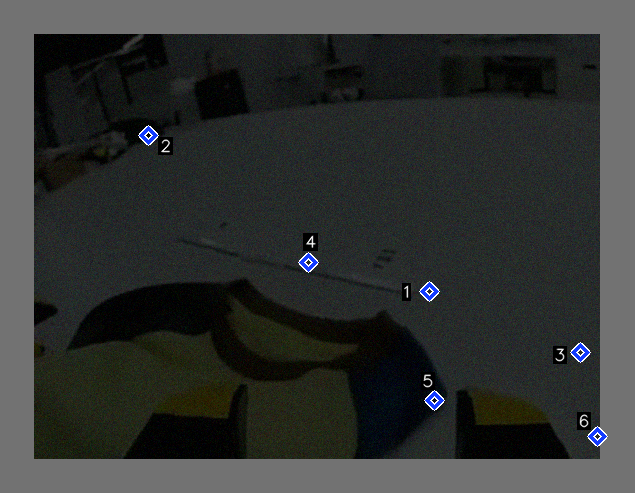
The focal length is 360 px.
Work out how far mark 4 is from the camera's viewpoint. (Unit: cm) 30.7cm.
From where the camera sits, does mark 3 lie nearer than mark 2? Yes.
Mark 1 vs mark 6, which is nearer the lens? Mark 6.
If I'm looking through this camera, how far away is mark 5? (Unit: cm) 16.3cm.
